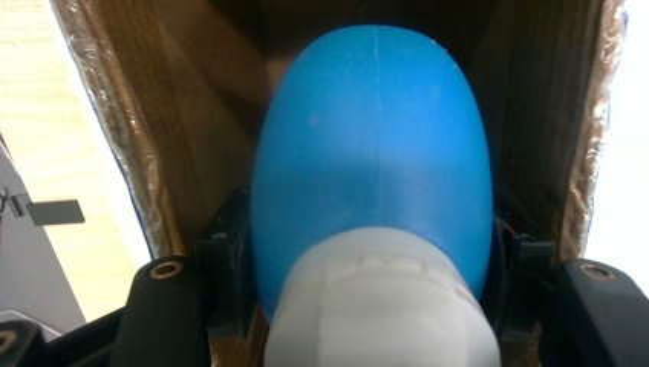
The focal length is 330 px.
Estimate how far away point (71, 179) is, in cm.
26.8
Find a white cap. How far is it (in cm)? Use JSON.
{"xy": [380, 308], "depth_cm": 5.2}
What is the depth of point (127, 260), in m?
0.293
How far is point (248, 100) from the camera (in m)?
0.164
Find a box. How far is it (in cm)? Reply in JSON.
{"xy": [182, 61], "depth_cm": 9.6}
